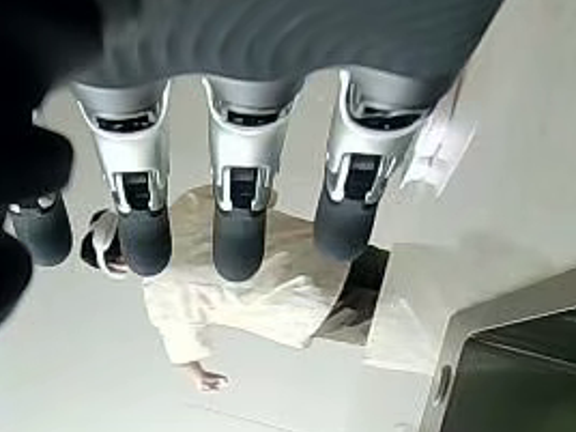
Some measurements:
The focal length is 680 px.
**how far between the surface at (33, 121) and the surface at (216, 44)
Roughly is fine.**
3 cm

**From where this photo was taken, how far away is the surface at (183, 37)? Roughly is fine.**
8 cm

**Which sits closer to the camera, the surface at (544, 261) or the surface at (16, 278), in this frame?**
the surface at (16, 278)

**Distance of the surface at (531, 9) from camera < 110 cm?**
yes

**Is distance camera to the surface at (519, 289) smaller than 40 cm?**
no

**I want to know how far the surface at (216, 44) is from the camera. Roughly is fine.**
9 cm

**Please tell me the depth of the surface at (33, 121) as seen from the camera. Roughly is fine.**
6 cm

